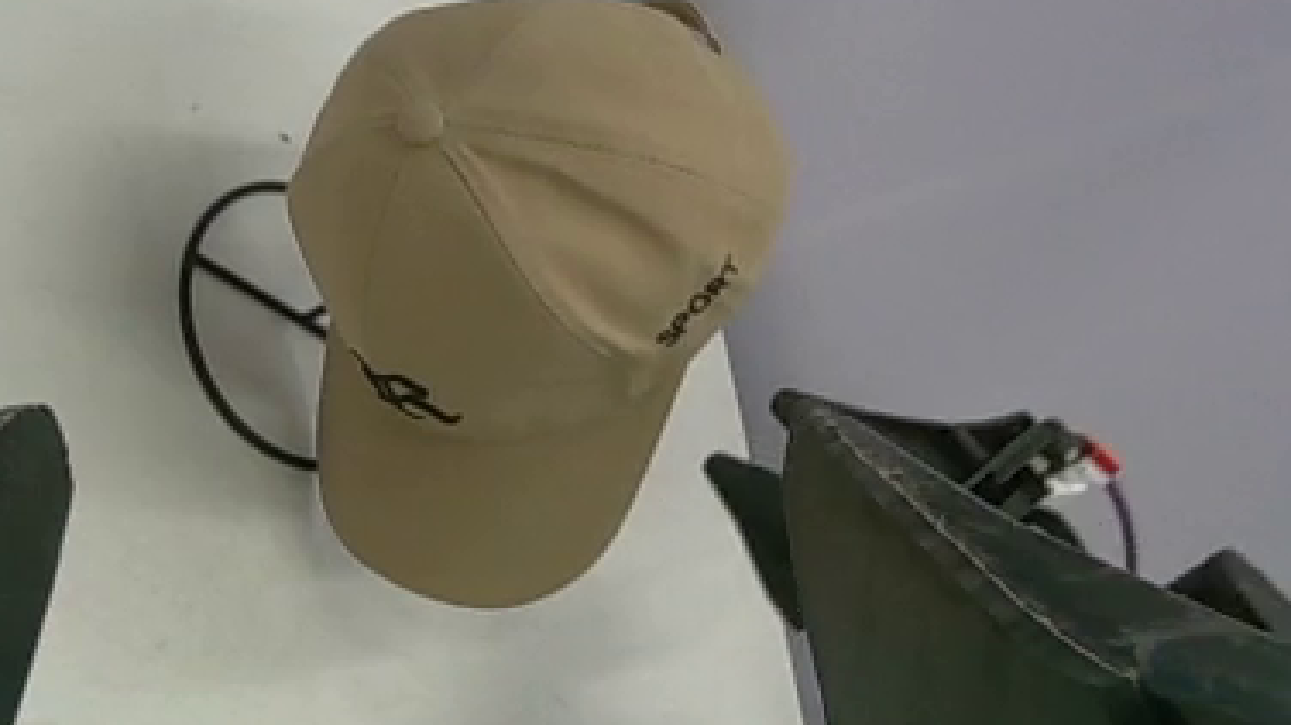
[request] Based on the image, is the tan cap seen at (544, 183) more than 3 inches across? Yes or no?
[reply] Yes
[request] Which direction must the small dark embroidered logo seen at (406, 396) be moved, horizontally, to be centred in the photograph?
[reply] Right
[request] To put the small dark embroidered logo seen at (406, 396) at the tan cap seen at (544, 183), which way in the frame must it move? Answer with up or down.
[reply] Up
